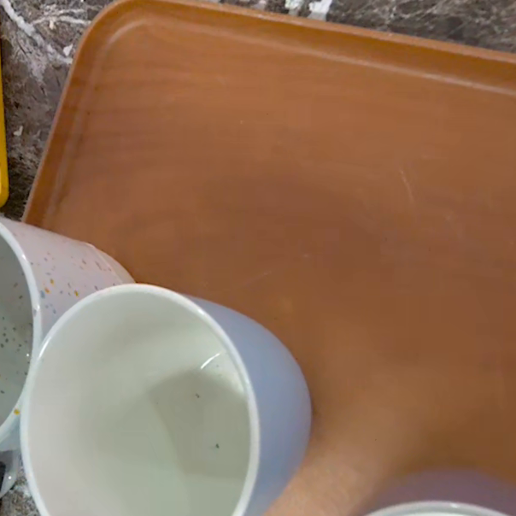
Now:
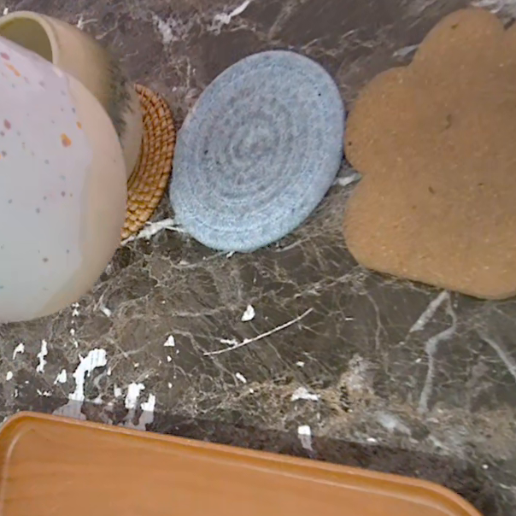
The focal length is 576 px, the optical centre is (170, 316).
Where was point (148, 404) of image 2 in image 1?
[320, 4]
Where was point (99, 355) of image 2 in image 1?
out of view
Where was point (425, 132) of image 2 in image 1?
out of view
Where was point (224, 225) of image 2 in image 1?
out of view
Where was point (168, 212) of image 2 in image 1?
out of view
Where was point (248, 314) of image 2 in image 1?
out of view
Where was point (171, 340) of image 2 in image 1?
out of view
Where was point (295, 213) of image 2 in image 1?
out of view
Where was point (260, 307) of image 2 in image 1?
out of view
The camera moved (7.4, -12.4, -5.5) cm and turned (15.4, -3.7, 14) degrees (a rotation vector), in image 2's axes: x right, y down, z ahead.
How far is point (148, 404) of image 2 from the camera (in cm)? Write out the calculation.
Same point in image 1: (320, 4)
Lens distortion: small, but non-square pixels can throw off triangulation
Depth ≈ 34.2 cm
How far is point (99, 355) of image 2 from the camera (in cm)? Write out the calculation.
Same point in image 1: out of view, so can't triangulate
Depth ≈ 36.8 cm
